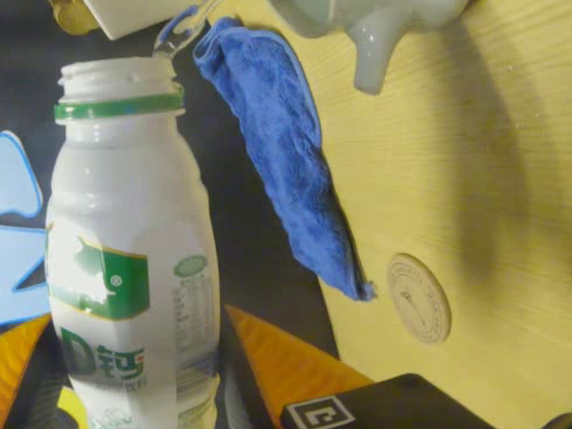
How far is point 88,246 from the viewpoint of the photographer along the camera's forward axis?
88 mm

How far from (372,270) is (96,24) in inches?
21.46

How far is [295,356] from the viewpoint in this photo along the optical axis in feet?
0.387

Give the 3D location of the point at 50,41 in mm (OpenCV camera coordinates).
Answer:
(-373, -328, 468)

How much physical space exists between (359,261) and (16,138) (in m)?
0.556

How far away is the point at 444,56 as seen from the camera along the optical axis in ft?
0.573

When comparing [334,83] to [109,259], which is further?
[334,83]

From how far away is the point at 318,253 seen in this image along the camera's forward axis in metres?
0.468

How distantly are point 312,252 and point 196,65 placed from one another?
14.03 inches

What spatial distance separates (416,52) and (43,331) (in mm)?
239

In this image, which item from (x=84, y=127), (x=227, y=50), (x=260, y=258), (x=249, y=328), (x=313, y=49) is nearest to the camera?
(x=84, y=127)

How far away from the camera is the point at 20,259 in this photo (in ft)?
1.655

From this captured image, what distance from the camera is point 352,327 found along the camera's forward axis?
1.889 ft

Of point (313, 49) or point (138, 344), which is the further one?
point (313, 49)

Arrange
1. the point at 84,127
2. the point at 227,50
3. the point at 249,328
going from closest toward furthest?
the point at 84,127 < the point at 249,328 < the point at 227,50

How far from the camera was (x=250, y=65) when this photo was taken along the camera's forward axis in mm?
404

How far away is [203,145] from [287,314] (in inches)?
13.78

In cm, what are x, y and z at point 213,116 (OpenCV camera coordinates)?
(-10.8, -17.1, 55.5)

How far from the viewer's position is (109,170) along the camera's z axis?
0.087m

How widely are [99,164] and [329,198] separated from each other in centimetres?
35.4

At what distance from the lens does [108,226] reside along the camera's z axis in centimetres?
8.7

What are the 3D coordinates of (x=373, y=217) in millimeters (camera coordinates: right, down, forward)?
(87, 6, 366)
